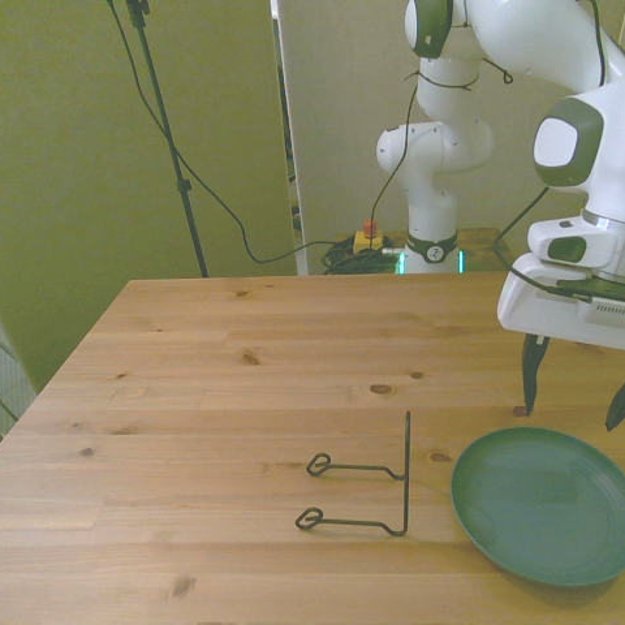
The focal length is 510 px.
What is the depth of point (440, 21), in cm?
71.9
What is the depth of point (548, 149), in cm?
49.4
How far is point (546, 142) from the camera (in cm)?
49.8
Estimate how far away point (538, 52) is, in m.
0.60
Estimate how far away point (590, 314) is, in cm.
48.2
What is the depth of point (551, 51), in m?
0.60
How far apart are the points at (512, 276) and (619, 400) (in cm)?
17.7
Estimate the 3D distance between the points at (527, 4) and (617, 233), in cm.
32.0
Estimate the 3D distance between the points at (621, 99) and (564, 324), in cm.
20.2
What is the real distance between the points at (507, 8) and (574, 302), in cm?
36.0
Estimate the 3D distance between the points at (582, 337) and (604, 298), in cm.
4.3
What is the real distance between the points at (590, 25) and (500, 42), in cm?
9.9
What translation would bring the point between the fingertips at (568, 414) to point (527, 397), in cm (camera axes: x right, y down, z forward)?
-4.7, -2.0, -1.0
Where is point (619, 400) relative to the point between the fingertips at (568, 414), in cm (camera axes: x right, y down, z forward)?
4.1, -2.0, -2.7
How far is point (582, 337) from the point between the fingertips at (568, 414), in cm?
10.1
